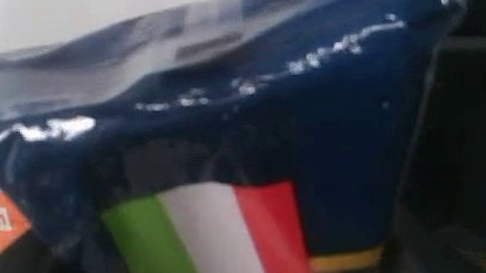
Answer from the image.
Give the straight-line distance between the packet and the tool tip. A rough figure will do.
3 cm

